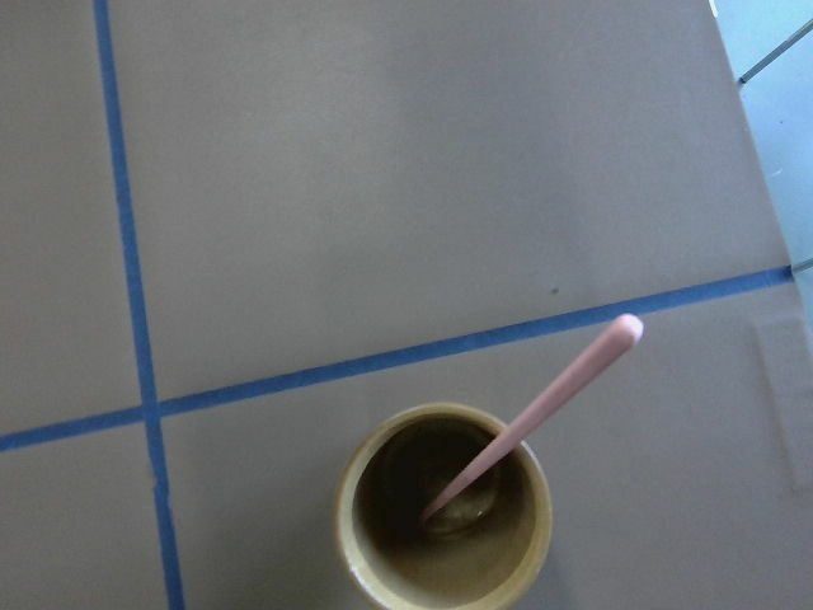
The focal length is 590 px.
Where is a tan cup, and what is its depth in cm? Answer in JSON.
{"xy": [480, 566], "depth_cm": 26.7}
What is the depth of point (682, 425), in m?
0.351
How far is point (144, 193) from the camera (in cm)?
39.0
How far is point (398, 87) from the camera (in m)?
0.391
